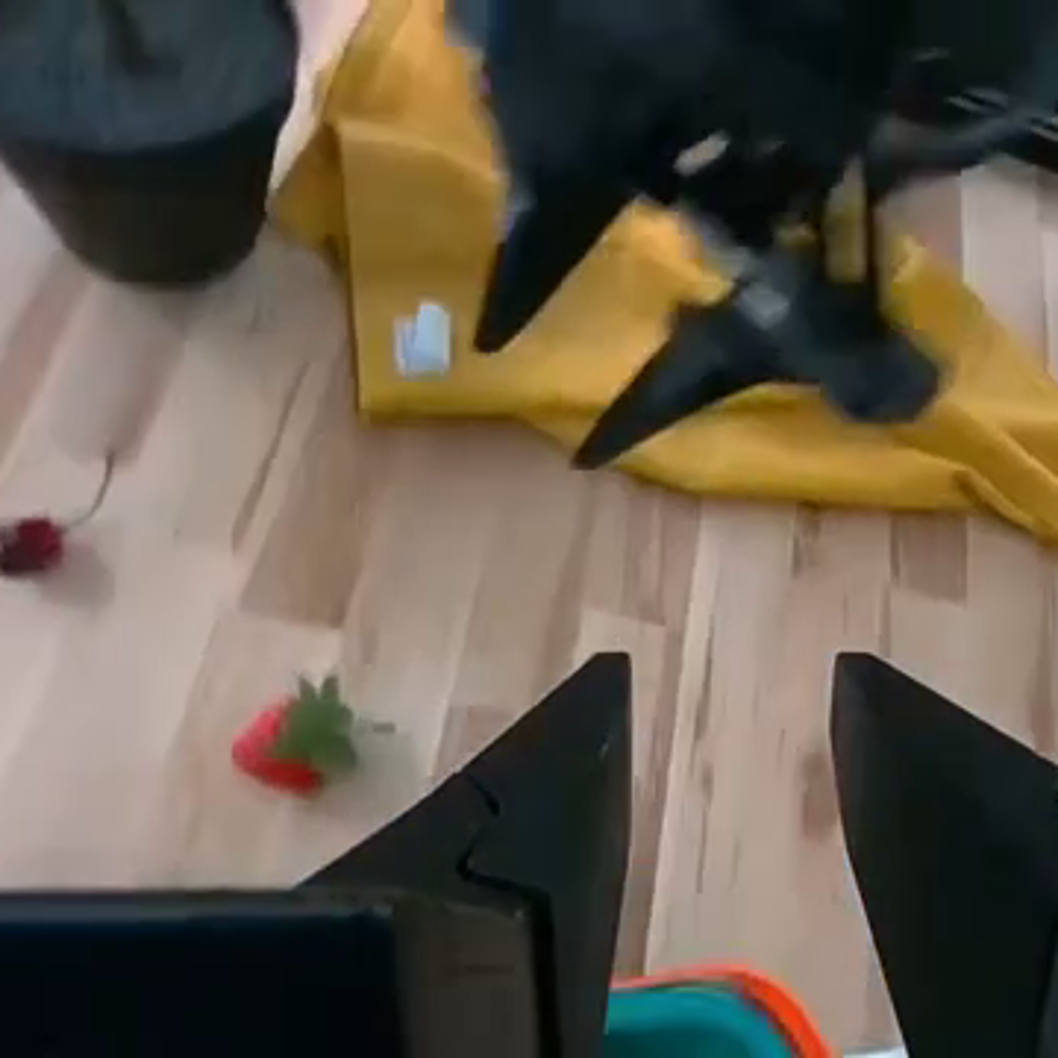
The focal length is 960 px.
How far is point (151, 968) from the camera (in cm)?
3.5
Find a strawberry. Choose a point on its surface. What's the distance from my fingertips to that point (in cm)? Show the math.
Where the fingertips would meet: at (749, 704), depth ~ 11.0 cm
Strawberry: at (292, 750), depth ~ 31.0 cm
Ahead = object depth - fingertip depth = 31.0 - 11.0 = 20.0 cm
Right of the fingertips ~ -13.1 cm
Down from the fingertips ~ 5.1 cm
Distance = sqrt(ahead**2 + right**2 + down**2) = sqrt(20.0**2 + (-13.1)**2 + 5.1**2) = 24.4 cm
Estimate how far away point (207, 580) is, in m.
0.35
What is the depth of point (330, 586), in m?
0.36
